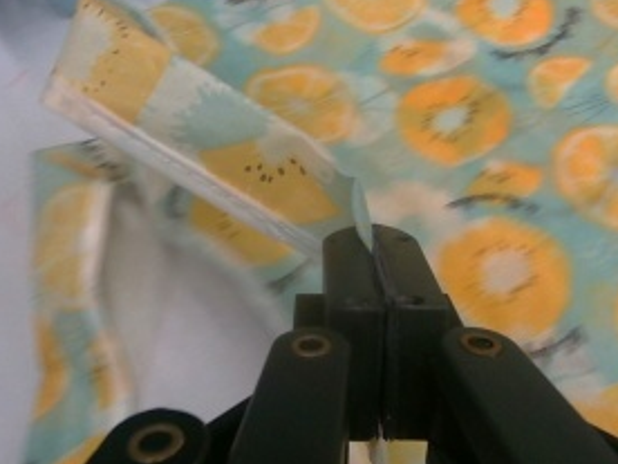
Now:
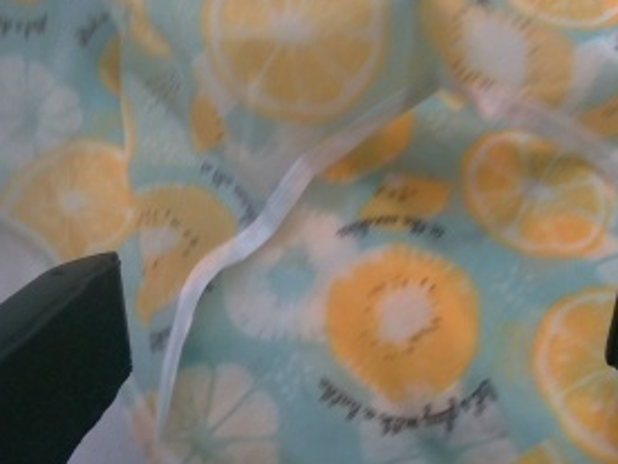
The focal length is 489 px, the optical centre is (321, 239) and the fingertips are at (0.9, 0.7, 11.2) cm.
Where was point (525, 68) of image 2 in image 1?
[607, 74]
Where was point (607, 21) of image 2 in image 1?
out of view
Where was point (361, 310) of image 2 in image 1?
[469, 267]
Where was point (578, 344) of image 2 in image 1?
out of view
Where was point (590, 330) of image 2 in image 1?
out of view
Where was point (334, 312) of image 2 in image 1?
[446, 267]
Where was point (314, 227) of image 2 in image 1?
[426, 200]
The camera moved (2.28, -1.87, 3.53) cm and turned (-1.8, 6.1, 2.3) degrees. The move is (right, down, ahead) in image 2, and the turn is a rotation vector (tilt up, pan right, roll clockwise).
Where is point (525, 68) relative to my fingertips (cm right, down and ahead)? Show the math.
Match in image 1: (607, 74)
Lens distortion: small, but there's too little parallax to triangulate reliably
Estimated depth ≈ 18.4 cm
Right of the camera = (x − centre x) × depth / focal length = (525 − 321) × 18.4 / 489 = 7.7 cm
Down from the camera = (y − centre y) × depth / focal length = (68 − 239) × 18.4 / 489 = -6.4 cm
Offset = (right, down, depth) − fingertips = (7.7, -6.4, 18.4) − (0.9, 0.7, 11.2) = (6.8, -7.1, 7.2) cm
Would closing now pinch that exact spot? no
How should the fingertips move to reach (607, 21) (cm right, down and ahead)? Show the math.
Match in image 1: out of view, so can't triangulate
Estimated depth ≈ 19.2 cm
Right of the camera ≈ 11.4 cm
Down from the camera ≈ -8.7 cm
Offset = (right, down, depth) − fingertips = (11.4, -8.7, 19.2) − (0.9, 0.7, 11.2) = (10.5, -9.4, 8.0) cm
Would closing now pinch that exact spot? no
